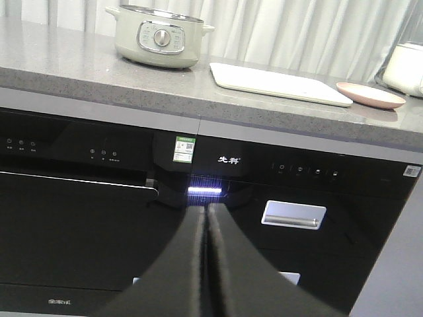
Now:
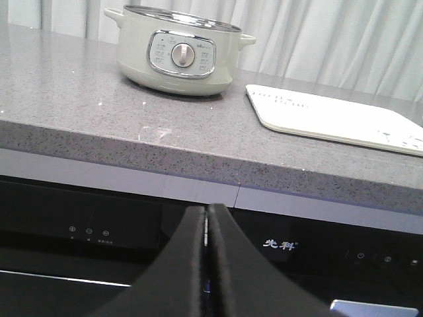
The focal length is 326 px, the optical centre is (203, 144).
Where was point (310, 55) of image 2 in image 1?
[263, 45]
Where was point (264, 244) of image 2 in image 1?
[218, 159]
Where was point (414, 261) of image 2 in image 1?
[318, 170]
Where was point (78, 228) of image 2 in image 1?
[96, 150]
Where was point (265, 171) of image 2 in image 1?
[214, 106]
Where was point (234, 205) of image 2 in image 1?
[197, 132]
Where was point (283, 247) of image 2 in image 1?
[231, 162]
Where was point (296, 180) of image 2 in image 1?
[234, 112]
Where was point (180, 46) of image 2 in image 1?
[160, 31]
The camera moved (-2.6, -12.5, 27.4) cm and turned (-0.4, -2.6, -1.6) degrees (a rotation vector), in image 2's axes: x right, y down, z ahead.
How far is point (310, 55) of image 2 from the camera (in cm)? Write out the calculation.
Same point in image 1: (263, 45)
Lens distortion: small
With the camera's turn undone = (263, 45) rotated by (0.4, 2.6, 1.6) degrees = (281, 43)
Parallax in x = 281 - 310 = -29 px
Pixels from centre = 281 - 203 = 78 px
Depth = (focal length * move right - pixels from centre * move ahead) / parallax = (326 * (-2.6) - 78 * 27.4) / (-29) = (-847.6 - 2137.2) / (-29) = -2984.8 / (-29) = 102.9 cm
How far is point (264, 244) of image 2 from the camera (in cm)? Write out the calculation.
Same point in image 1: (218, 159)
Lens distortion: small
With the camera's turn undone = (218, 159) rotated by (0.4, 2.6, 1.6) degrees = (232, 157)
Parallax in y = 157 - 244 = -87 px
Pixels from centre = 157 - 144 = 13 px
Depth = (focal length * move down - pixels from centre * move ahead) / parallax = (326 * (-12.5) - 13 * 27.4) / (-87) = (-4075 - 356.2) / (-87) = -4431.2 / (-87) = 50.9 cm
